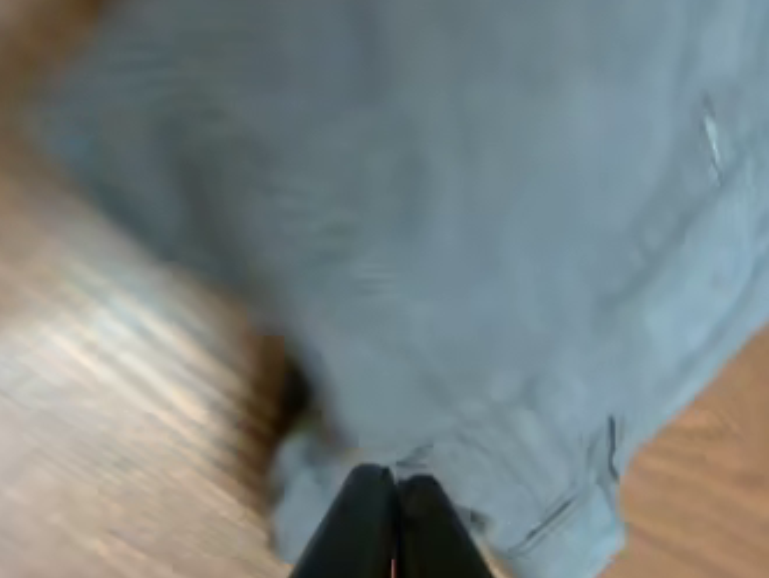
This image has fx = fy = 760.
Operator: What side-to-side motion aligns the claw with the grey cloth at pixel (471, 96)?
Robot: Right 1.9 cm.
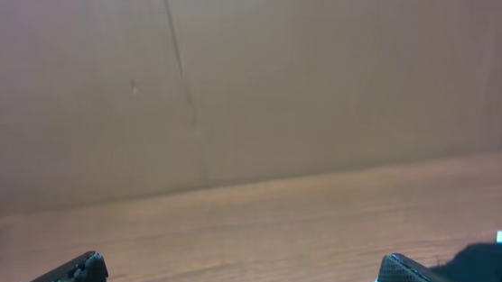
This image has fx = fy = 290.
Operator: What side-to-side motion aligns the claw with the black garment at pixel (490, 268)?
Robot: Right 27.9 cm.
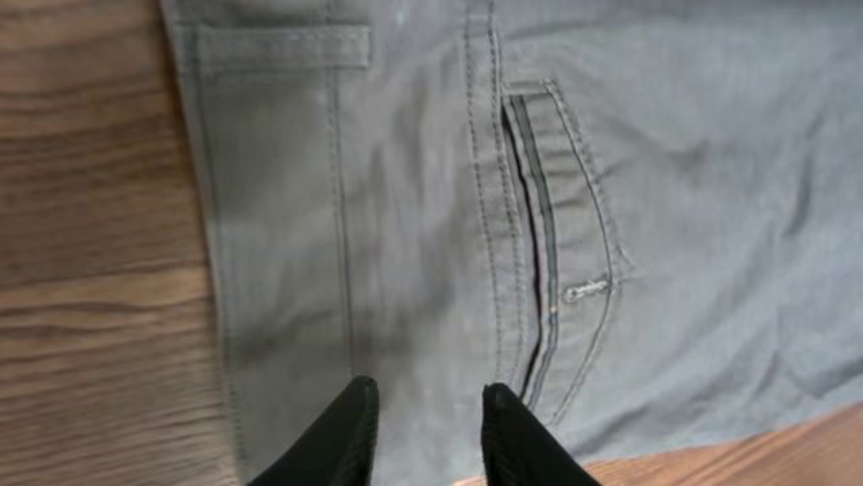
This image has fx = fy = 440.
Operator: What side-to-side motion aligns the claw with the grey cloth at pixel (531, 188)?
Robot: Right 3.9 cm.
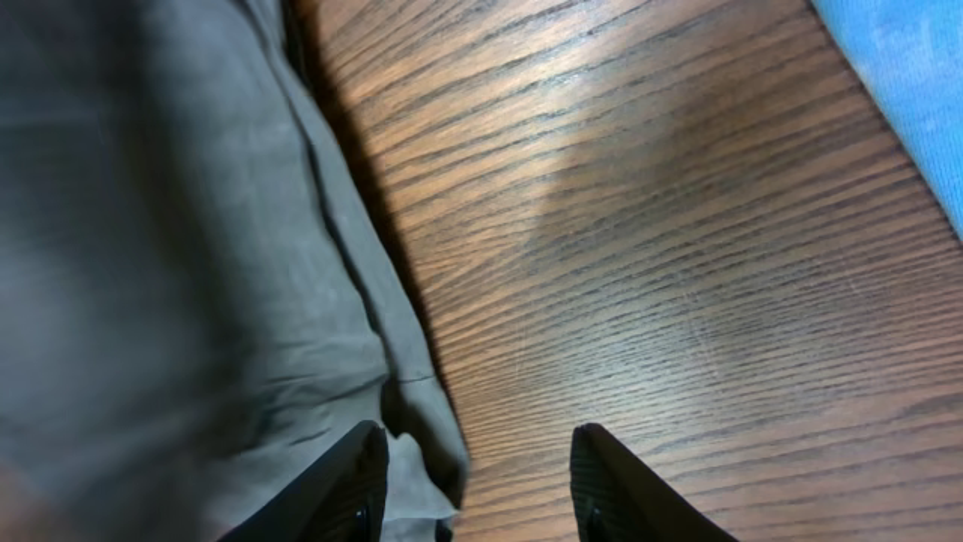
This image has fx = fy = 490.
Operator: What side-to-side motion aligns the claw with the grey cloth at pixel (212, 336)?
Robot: Left 12.1 cm.
